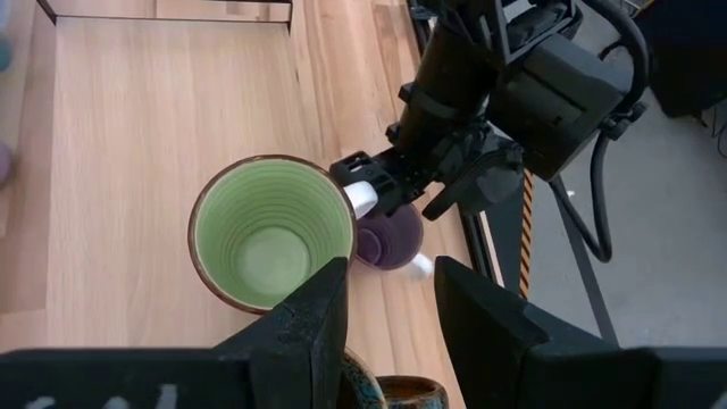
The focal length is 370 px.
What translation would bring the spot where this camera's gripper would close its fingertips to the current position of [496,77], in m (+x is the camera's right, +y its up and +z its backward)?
(0.081, 0.106, -0.138)

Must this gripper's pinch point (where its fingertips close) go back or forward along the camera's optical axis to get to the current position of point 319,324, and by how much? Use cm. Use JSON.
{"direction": "back", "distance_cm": 4.3}

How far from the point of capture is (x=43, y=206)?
1.301ft

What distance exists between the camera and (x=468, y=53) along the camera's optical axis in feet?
0.792

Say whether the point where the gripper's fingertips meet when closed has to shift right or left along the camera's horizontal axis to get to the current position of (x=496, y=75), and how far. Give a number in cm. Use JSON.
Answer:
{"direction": "right", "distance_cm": 8.1}

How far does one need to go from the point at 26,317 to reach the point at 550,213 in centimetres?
170.5

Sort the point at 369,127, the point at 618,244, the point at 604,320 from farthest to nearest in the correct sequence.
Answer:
the point at 618,244 > the point at 604,320 > the point at 369,127

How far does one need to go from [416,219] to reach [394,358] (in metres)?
0.170

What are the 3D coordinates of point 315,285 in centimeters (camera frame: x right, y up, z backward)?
(-1.0, -1.8, -8.4)

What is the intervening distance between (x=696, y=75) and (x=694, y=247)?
833mm

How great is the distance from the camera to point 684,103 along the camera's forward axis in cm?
192.8

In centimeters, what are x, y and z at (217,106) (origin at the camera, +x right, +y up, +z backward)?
(-12.5, 9.0, -32.6)

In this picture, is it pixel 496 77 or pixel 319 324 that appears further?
pixel 496 77

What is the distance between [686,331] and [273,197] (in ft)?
6.834

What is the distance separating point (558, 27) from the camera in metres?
0.240

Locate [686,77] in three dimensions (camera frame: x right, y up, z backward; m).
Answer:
(1.621, 0.647, -1.826)

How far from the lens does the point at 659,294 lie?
162.4 cm

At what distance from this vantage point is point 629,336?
4.979 ft

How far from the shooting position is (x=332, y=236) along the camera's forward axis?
22.5 centimetres

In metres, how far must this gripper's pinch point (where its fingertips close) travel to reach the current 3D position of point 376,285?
0.358

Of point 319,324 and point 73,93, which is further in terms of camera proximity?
point 73,93

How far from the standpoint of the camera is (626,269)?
5.319ft

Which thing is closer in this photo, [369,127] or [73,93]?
[73,93]

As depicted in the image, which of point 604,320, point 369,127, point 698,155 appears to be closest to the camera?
point 369,127

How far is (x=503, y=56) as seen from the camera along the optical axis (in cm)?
22.3

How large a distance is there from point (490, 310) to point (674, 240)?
2229 millimetres

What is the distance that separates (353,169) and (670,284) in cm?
199.0
